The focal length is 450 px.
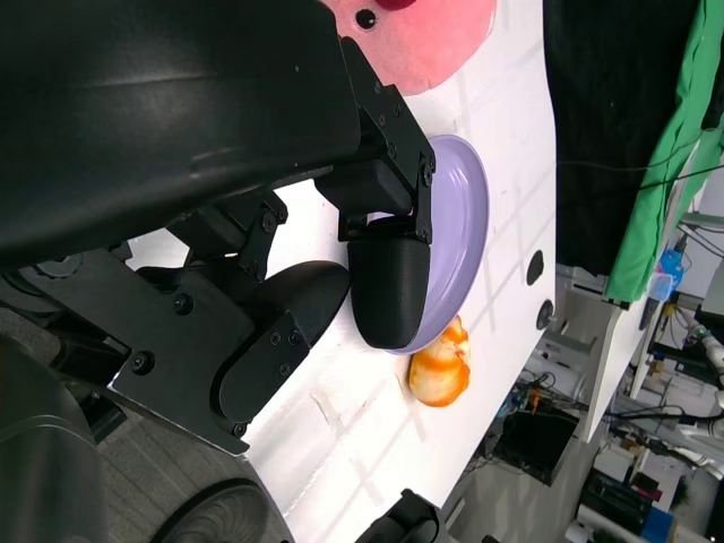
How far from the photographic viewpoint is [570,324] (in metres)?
3.41

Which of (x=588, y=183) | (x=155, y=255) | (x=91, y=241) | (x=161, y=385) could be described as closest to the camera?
(x=91, y=241)

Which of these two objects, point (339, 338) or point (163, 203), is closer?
point (163, 203)

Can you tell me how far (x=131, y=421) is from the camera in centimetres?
103.9

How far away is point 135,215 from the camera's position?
0.204ft

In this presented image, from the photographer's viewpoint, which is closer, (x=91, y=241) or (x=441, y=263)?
(x=91, y=241)

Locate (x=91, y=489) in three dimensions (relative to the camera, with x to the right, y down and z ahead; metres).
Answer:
(-0.241, 0.189, 0.386)

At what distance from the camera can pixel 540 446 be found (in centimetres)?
266.0

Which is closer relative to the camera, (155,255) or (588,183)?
(155,255)

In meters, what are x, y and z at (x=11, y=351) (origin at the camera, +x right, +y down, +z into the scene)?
(-0.386, 0.086, 0.481)

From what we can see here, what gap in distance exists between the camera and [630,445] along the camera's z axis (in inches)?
205.00

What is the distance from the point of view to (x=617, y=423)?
2462 mm

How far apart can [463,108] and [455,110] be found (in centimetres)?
1.5

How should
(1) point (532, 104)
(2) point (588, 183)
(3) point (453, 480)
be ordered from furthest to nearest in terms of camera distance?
(2) point (588, 183), (3) point (453, 480), (1) point (532, 104)

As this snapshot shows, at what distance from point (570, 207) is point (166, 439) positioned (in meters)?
1.12

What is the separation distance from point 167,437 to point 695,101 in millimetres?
1362

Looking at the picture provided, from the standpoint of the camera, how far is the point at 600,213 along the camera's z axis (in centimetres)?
93.9

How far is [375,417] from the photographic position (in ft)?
1.51

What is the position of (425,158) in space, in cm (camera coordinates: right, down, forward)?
(2.0, -3.8, 15.3)

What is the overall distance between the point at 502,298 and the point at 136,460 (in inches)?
38.36

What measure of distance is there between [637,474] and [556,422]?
3224mm

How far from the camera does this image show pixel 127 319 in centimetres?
7.7

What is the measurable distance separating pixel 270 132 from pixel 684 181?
120.8 cm
